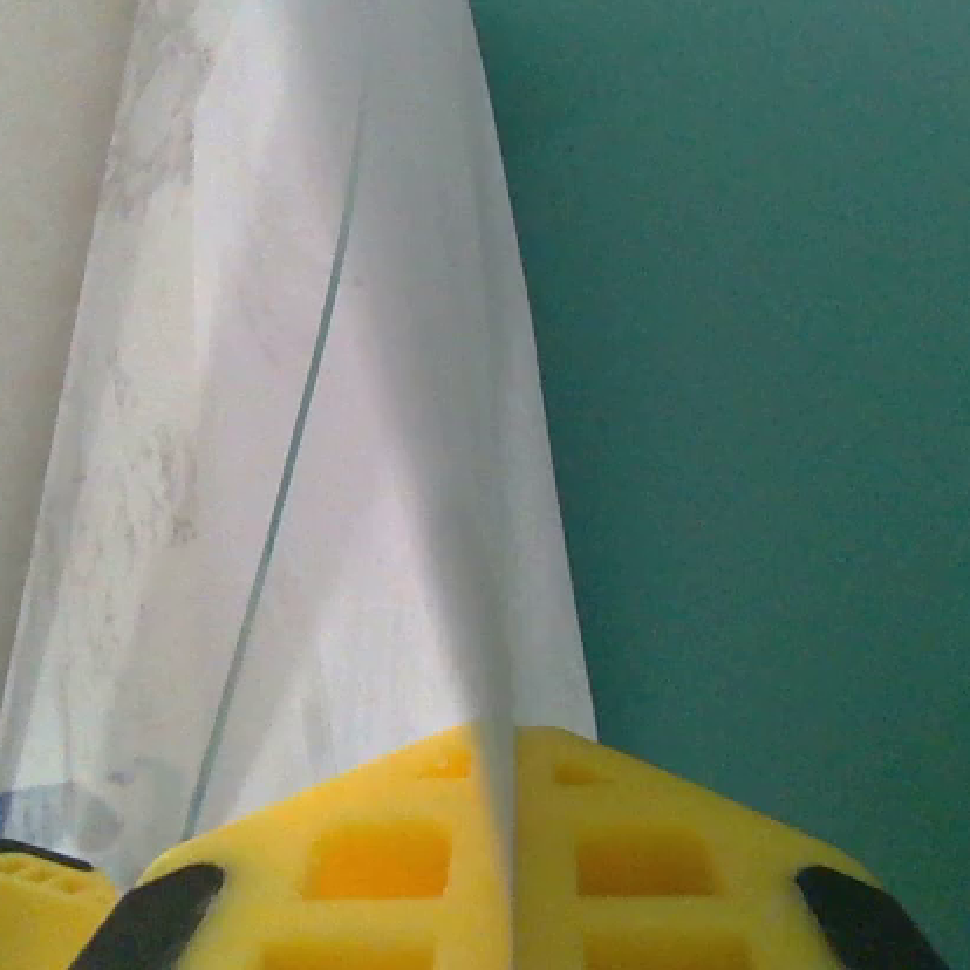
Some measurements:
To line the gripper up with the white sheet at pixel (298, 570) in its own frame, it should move 5.5 cm left and 6.1 cm down.
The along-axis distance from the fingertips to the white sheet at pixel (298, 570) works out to 12.5 cm.
